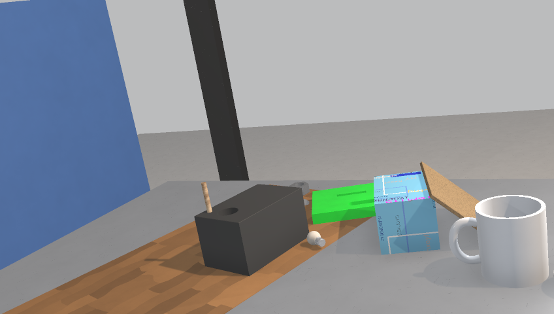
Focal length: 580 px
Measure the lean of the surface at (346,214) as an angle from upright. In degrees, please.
~0°.
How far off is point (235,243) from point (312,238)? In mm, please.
~121 millimeters.
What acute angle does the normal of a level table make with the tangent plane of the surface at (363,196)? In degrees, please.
~88°.
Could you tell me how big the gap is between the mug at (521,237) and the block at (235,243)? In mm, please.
~248 millimeters.
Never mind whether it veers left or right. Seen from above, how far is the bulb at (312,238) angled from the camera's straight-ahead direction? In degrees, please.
~23°.
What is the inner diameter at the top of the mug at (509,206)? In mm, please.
~66 millimeters.
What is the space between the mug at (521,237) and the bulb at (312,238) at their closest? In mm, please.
~198 millimeters.
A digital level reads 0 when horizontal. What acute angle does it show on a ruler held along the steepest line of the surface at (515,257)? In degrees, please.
~89°.
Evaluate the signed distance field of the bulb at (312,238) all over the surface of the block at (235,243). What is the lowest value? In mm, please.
~17 millimeters.
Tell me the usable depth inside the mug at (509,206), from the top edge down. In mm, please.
~81 millimeters.
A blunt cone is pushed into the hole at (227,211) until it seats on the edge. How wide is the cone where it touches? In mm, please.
~30 millimeters.
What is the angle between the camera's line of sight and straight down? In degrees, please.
~76°.
